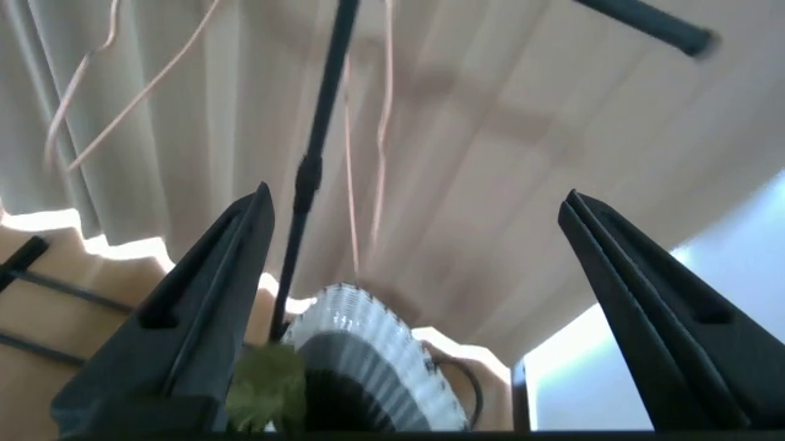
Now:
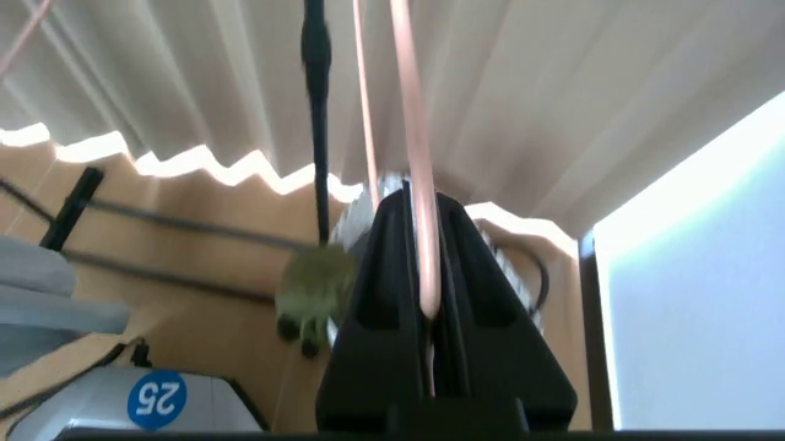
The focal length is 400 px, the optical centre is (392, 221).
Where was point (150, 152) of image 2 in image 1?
[102, 235]
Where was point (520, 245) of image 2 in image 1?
[458, 365]
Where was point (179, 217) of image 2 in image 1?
[117, 302]
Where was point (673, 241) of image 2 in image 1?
[593, 378]
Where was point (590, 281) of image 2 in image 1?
[521, 408]
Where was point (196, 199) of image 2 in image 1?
[140, 285]
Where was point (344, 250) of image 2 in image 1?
[294, 350]
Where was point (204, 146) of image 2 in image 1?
[160, 238]
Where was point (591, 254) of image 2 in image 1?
[522, 382]
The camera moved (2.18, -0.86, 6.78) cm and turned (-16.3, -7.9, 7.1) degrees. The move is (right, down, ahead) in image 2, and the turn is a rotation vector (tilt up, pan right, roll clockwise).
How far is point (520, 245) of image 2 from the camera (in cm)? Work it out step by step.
Same point in image 1: (458, 365)
Lens distortion: small
Corrected for the turn = (458, 365) rotated by (16.3, 7.9, -7.1) degrees = (521, 236)
Parallax in y = 236 - 245 = -9 px, too small to triangulate
Estimated depth: about 119.0 cm
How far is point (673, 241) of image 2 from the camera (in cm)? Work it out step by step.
Same point in image 1: (593, 378)
Lens distortion: small
Corrected for the turn = (593, 378) rotated by (16.3, 7.9, -7.1) degrees = (664, 235)
Parallax in x = 664 - 673 = -9 px, too small to triangulate
Estimated depth: about 90.5 cm
